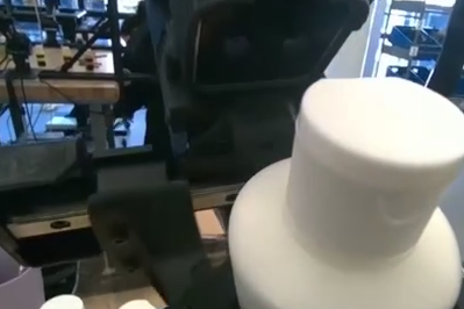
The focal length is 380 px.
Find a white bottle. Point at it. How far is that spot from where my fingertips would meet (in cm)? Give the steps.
Where the fingertips would meet: at (310, 267), depth ≈ 11.0 cm
White bottle: at (344, 251), depth ≈ 6.7 cm
Forward = object depth − fingertip depth = 6.7 − 11.0 = -4.3 cm
Right of the fingertips ≈ 0.2 cm
Down from the fingertips ≈ -1.0 cm
Total distance = √(forward² + right² + down²) = √((-4.3)² + 0.2² + (-1.0)²) = 4.4 cm
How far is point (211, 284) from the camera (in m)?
0.089
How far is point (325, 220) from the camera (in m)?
0.065
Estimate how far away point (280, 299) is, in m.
0.070
